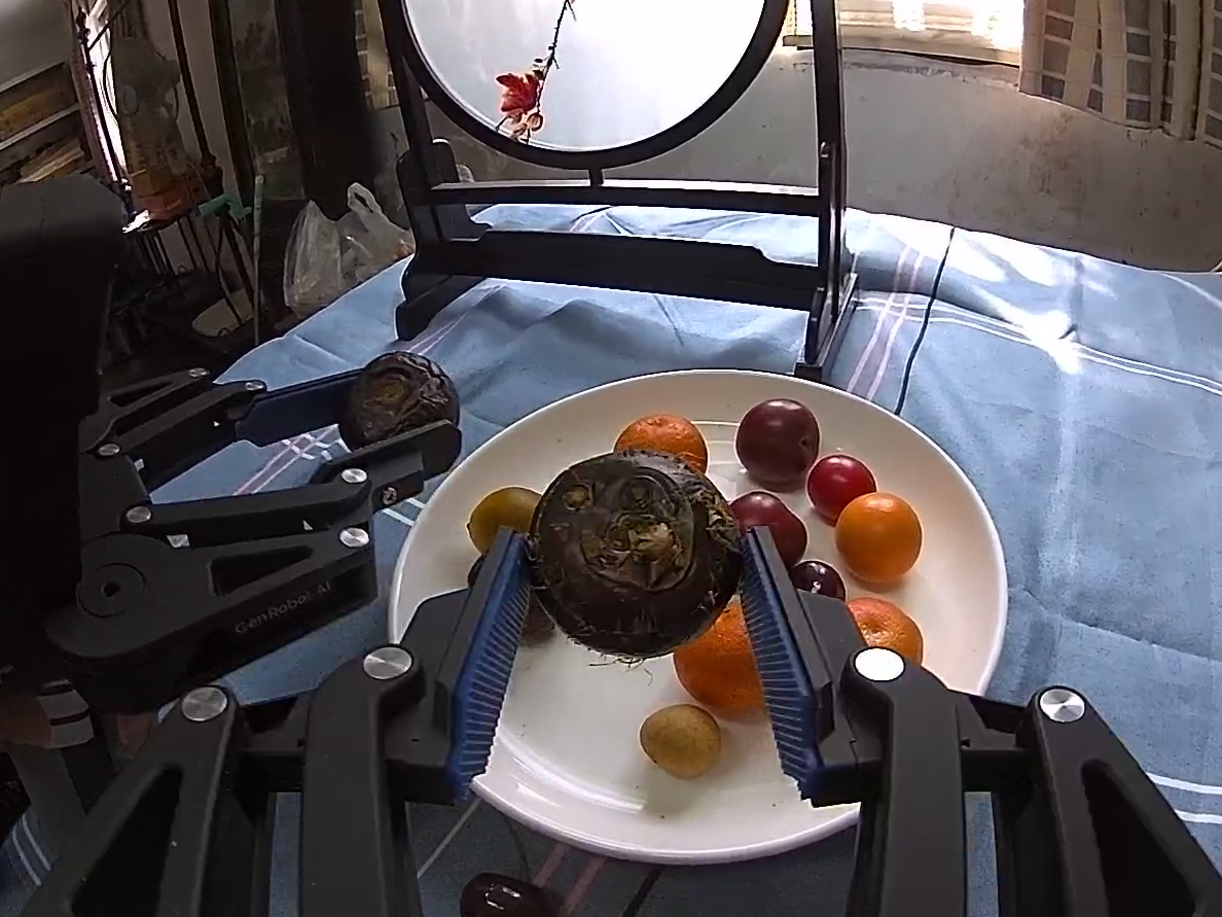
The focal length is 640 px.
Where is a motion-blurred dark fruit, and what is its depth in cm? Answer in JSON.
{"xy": [777, 437], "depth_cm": 29.7}
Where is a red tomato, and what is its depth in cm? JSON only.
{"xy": [839, 480], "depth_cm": 27.4}
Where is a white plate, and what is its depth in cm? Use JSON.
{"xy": [571, 772], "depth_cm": 19.8}
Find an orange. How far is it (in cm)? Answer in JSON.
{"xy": [879, 530], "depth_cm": 24.0}
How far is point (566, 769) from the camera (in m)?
0.198
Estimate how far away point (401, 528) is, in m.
0.325
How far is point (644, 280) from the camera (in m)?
0.461
